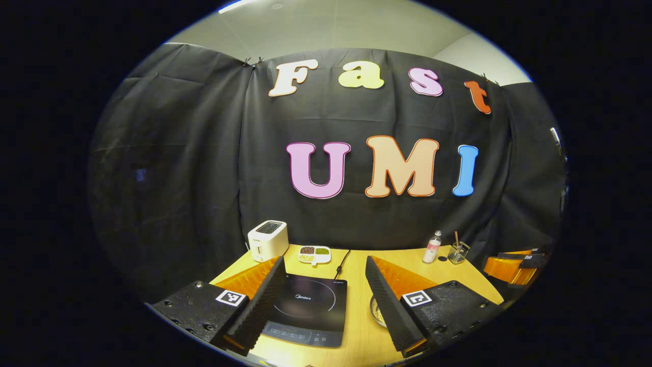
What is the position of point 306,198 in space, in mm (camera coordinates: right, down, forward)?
(-97, 66, 777)

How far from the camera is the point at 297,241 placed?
2.671ft

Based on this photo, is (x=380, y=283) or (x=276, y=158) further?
(x=276, y=158)

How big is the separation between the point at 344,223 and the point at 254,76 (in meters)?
1.162

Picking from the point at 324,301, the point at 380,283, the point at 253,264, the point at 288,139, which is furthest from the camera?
the point at 288,139

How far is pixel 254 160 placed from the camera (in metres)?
0.797

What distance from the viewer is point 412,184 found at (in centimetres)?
66.2

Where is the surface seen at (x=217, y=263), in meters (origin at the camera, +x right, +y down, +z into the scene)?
(-0.585, 0.472, 0.636)

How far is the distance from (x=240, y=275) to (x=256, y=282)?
0.68 inches

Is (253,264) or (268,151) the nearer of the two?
(253,264)

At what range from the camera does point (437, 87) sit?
583mm

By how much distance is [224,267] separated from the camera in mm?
676

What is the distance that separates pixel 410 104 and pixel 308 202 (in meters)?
0.751

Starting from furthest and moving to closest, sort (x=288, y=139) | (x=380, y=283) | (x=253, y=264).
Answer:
1. (x=288, y=139)
2. (x=253, y=264)
3. (x=380, y=283)

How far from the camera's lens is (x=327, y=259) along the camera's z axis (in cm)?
67.1

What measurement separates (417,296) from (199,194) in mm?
829

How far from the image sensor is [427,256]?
0.581 m

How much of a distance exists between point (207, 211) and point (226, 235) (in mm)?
196

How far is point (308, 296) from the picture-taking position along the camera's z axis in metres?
0.382

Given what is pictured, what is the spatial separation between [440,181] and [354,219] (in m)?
0.471

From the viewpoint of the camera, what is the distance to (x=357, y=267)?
0.621 metres

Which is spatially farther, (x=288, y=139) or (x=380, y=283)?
(x=288, y=139)

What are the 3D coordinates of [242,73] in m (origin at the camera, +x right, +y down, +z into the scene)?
(-0.558, -0.853, 0.720)
